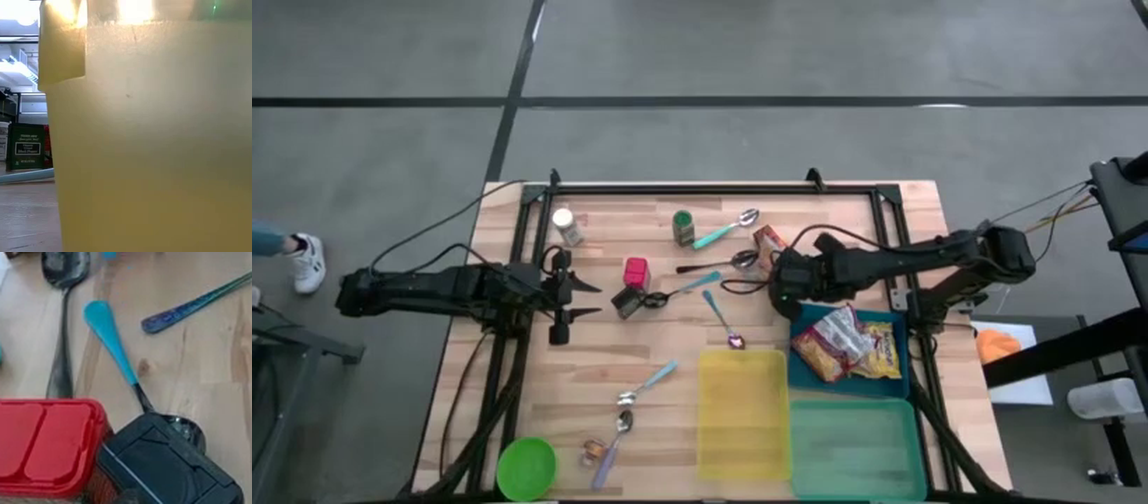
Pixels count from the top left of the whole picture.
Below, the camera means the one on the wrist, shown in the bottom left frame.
Question: Compare the depth of the red-lidded tin near (26, 473) and point (244, 464). Which is farther?
Answer: point (244, 464)

Question: Point (29, 457) is it farther from camera than point (115, 310)? (Y/N)
Answer: N

Question: Tell me how far it is between point (244, 464) and the red-lidded tin near (26, 473). I need it in mm.
Answer: 126 millimetres

Question: Point (138, 297) vs point (90, 445): is the first one farther from the camera? (Y/N)
Answer: Y

Question: Depth-wise, which is further back, point (36, 404) or point (171, 372)?
Answer: point (171, 372)

